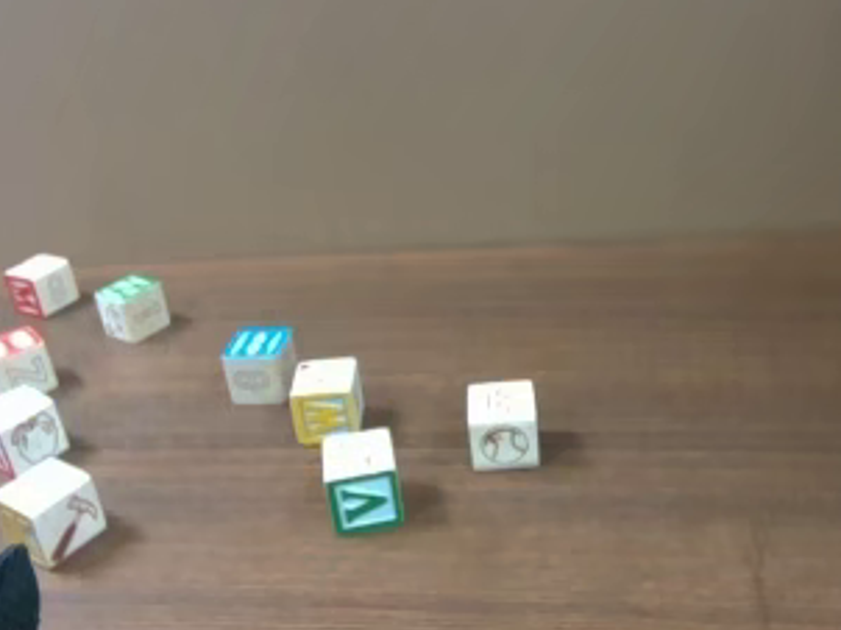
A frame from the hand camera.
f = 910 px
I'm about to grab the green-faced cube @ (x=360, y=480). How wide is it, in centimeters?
Approx. 2.8 cm.
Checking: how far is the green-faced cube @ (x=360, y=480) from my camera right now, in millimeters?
Approx. 369 mm.
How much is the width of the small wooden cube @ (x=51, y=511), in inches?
Approx. 1.6 in.
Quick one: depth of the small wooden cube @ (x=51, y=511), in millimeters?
Approx. 368 mm.
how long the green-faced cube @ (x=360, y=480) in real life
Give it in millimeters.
Approx. 40 mm.
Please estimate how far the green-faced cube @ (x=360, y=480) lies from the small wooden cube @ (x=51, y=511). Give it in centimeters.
Approx. 12.7 cm.
